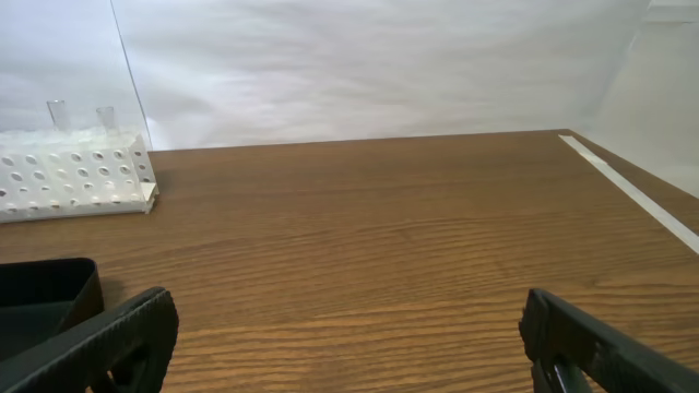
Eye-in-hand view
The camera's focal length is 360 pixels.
How far is the spot at pixel [459, 163] located from the spot at pixel [393, 158] in centimetres? Reply in plain English.
Looks like 10.5cm.
Quick one: the spot at pixel [612, 178] nearer the lens than the spot at pixel [622, 47]?
Yes.
Give me the depth of the spot at pixel [175, 104]. In centimetres, please. Reply in plain English.
That's 55.9cm.
What distance separates the spot at pixel [393, 158] from the camera in centimetres? Reply in plain English.
Roughly 57.8cm.
Compared with the spot at pixel [459, 163], is the spot at pixel [308, 215] closer to the camera?
Yes.
Distance between the spot at pixel [423, 85] and the spot at pixel [175, 104] please
In centimetres, please. Reply in plain English.
approx 40.7cm
